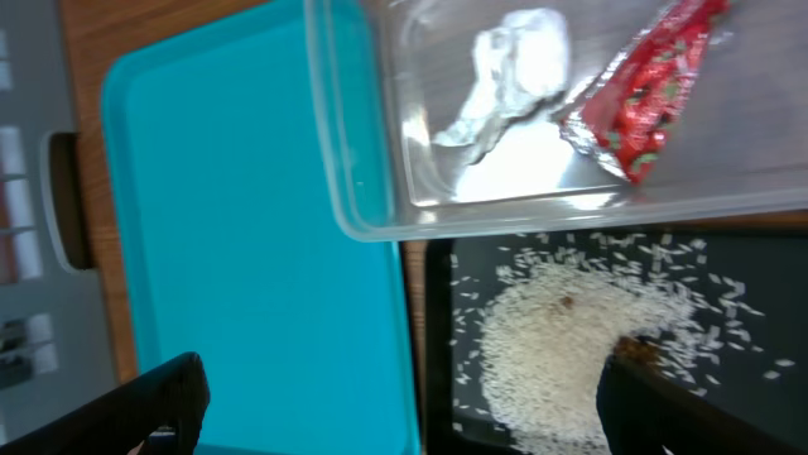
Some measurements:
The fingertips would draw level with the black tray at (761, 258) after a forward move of 14.3 cm.
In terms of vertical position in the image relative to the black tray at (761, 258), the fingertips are further down.
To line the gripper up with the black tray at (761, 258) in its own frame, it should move 21.6 cm right and 4.7 cm down.
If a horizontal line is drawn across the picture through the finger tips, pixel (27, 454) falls below it.
